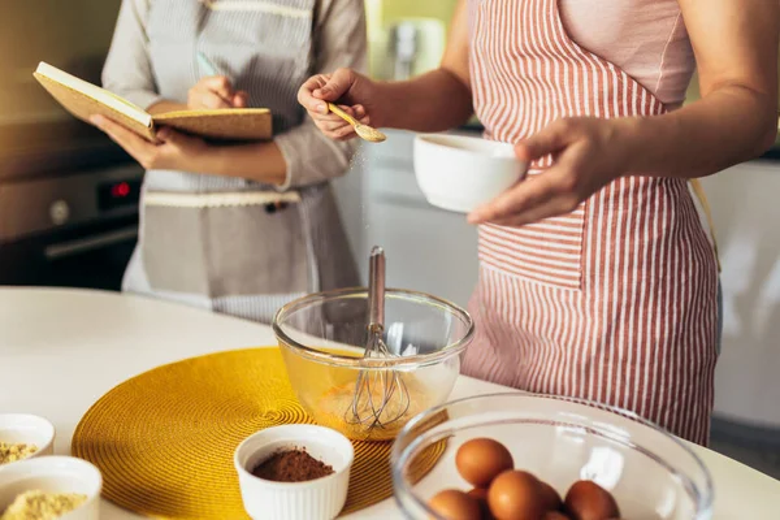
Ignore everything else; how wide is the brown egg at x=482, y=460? 0.05m
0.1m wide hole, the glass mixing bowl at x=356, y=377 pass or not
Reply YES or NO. NO
